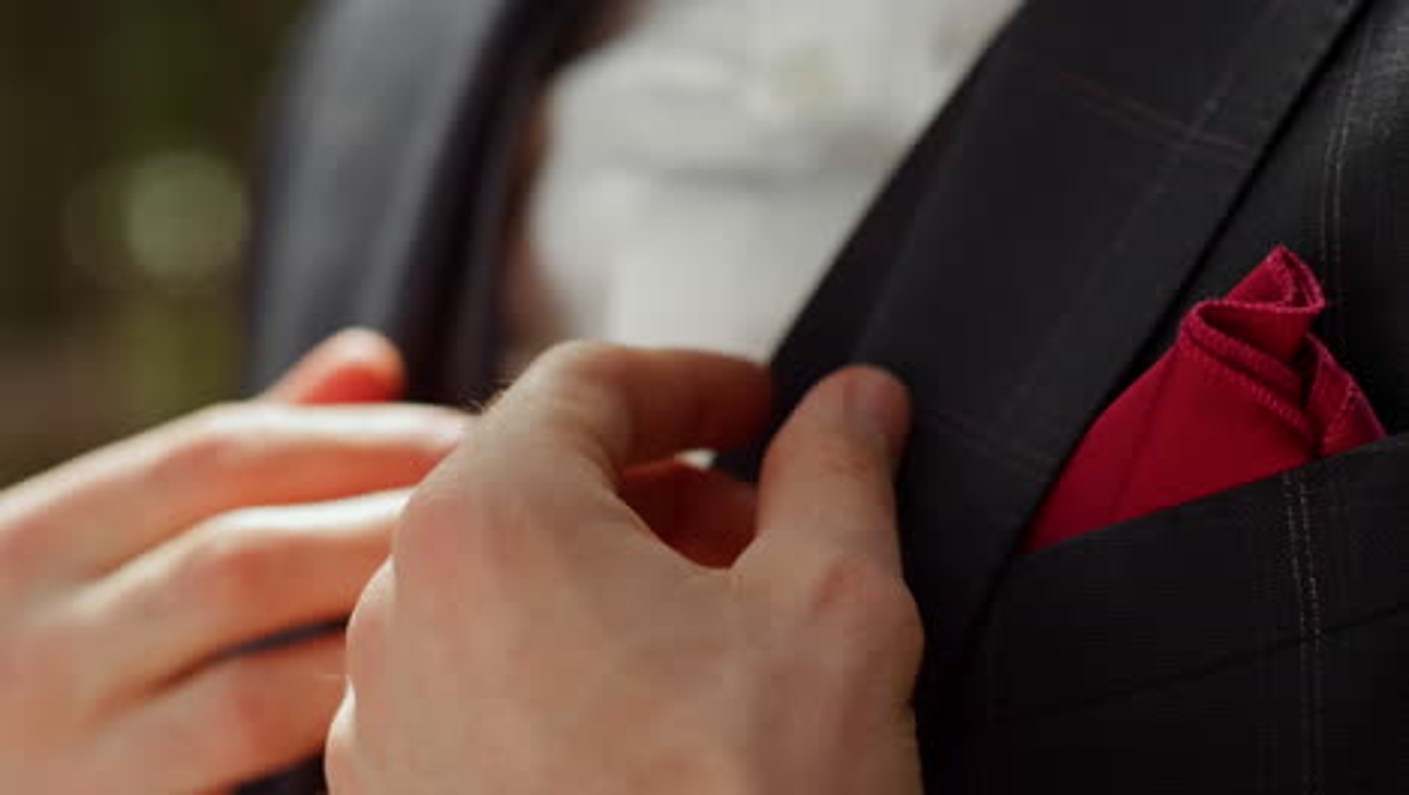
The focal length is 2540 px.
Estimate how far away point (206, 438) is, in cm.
61.8
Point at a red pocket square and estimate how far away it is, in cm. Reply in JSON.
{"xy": [1217, 411], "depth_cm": 50.7}
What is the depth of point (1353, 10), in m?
0.538
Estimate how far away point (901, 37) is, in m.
0.665
